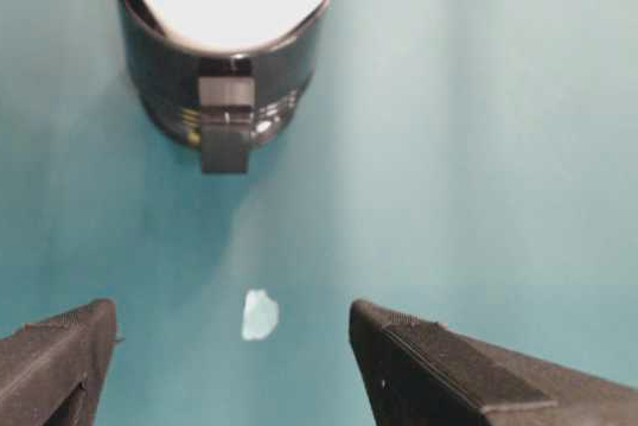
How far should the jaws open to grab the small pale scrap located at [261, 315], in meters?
about 0.013 meters
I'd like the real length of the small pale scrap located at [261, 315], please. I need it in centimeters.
about 1.9 centimeters
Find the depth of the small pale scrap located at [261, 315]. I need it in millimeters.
about 265 millimeters
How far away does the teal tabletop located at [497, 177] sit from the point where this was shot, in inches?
about 11.3 inches
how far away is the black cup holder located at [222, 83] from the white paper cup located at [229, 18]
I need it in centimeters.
about 1.9 centimeters
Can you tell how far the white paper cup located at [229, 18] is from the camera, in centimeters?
about 21.7 centimeters
